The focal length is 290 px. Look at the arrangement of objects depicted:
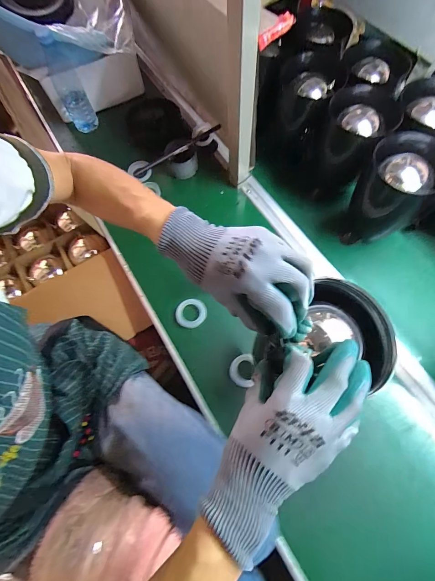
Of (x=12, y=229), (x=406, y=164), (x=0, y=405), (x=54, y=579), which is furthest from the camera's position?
(x=406, y=164)

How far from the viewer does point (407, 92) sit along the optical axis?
54.5 centimetres

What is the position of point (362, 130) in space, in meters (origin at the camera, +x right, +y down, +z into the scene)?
(0.281, -0.309, 0.556)

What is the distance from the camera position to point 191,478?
380 mm

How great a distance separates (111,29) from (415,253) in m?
0.834

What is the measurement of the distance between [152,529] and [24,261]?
2.215ft

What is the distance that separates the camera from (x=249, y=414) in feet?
0.867

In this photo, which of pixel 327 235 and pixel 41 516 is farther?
pixel 327 235

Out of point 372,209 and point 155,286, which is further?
point 155,286

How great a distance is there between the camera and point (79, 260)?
722 mm

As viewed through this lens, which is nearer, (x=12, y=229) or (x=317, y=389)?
(x=317, y=389)

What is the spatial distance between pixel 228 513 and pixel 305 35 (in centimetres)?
88.9

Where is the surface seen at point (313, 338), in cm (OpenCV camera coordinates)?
(11.0, 5.4, 32.7)

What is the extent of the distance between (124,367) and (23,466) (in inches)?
7.37

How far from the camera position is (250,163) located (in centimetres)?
66.1

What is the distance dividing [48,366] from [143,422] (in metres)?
0.167

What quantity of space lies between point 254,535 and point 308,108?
0.692 m

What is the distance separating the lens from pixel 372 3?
2.642 ft

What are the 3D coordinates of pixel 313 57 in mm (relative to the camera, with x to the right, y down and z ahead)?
(198, -481, 595)

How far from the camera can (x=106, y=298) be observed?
0.698 m

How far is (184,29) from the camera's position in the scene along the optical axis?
58.4 centimetres

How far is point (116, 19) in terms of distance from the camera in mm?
645

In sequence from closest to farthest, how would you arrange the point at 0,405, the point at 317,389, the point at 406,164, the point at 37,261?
the point at 317,389 < the point at 0,405 < the point at 406,164 < the point at 37,261
